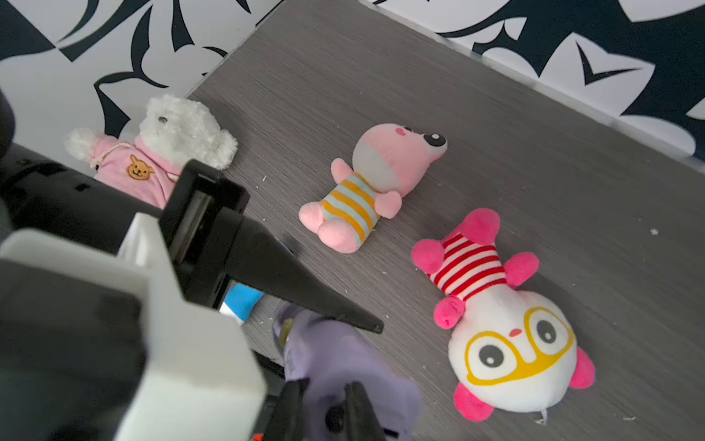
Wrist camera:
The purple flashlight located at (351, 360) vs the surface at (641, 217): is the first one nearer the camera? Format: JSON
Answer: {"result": true}
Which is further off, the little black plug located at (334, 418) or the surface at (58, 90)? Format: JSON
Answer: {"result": "surface at (58, 90)"}
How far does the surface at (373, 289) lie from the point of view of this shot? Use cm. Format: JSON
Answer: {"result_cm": 44.7}
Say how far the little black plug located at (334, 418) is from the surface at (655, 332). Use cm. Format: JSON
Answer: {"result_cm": 46.3}
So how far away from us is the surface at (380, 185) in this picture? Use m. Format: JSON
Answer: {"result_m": 0.418}
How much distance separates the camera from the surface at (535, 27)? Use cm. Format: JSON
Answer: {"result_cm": 48.0}
